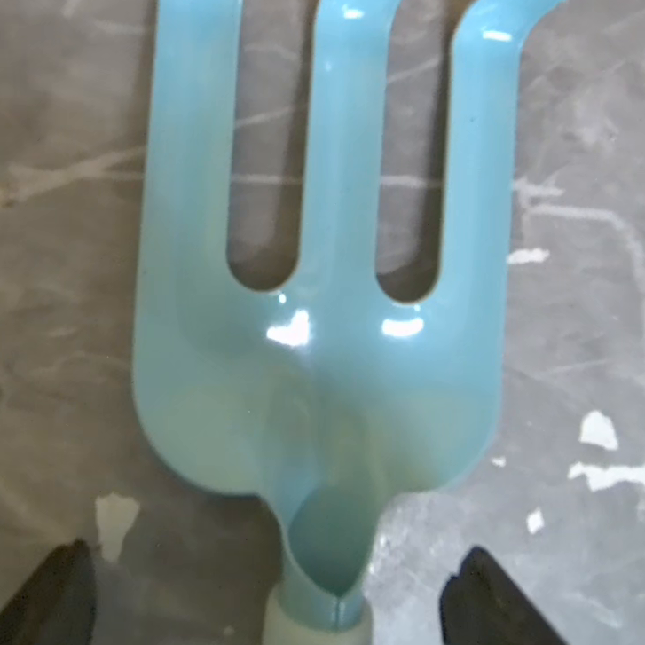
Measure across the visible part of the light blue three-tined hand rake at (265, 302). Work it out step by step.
Real span ≈ 6.8 cm
Edge pixels: (139, 272), (501, 360)
Apparent span = √((501 - 139)² + (360 - 272)²) = 373 px
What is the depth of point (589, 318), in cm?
11.8
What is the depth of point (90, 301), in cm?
9.6
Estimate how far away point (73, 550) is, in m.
0.091
